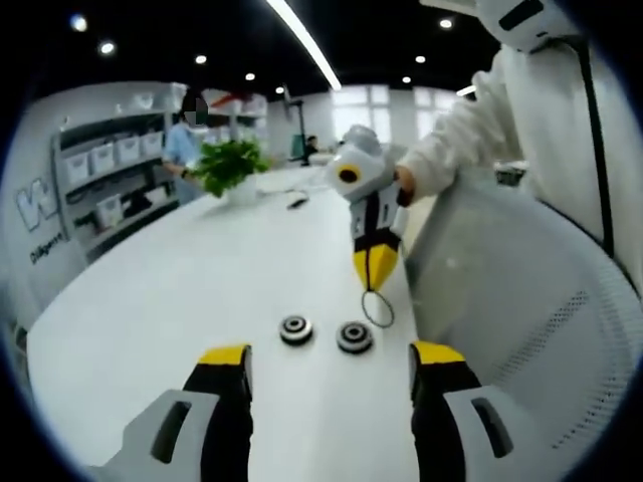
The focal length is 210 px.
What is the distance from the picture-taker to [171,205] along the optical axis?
2.279 meters

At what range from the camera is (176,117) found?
5.967 feet

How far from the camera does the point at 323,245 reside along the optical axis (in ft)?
1.574

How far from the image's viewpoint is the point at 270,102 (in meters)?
4.289

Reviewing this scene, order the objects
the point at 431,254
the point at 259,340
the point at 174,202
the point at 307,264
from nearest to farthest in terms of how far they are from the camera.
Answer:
the point at 259,340 → the point at 431,254 → the point at 307,264 → the point at 174,202

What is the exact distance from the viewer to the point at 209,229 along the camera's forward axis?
66.1 centimetres

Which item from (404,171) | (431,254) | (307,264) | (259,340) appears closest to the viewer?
(259,340)

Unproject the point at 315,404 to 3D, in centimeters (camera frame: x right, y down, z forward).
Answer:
(-1.0, 15.8, 17.4)

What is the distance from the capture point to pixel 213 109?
97.24 inches

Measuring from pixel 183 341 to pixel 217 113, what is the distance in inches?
140.70

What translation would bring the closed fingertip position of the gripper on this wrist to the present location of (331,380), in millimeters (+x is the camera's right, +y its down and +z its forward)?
(2, 84, 84)

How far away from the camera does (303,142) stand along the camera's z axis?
2.002 meters

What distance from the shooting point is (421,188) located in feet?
0.983

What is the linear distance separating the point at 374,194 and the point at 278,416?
0.282 metres

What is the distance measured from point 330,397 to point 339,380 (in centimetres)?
2.3

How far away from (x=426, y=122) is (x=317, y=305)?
5384 millimetres

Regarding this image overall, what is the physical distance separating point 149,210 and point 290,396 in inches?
96.27

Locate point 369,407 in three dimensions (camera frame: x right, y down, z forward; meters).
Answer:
(0.043, 0.158, 0.166)

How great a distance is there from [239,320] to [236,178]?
0.664 m

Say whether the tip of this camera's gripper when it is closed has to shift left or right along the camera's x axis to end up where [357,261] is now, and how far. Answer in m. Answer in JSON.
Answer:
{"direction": "right", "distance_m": 0.032}

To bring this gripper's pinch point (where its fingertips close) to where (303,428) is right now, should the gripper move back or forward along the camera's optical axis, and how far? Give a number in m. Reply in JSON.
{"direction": "forward", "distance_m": 0.033}

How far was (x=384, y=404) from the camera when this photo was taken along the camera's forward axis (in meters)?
0.166

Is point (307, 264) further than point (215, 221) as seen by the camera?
No

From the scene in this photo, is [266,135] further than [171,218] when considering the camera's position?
Yes

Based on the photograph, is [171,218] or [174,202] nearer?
[171,218]

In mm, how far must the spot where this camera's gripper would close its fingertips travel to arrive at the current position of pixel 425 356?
54

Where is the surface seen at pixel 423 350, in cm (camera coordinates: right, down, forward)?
(4.8, 5.1, 9.0)
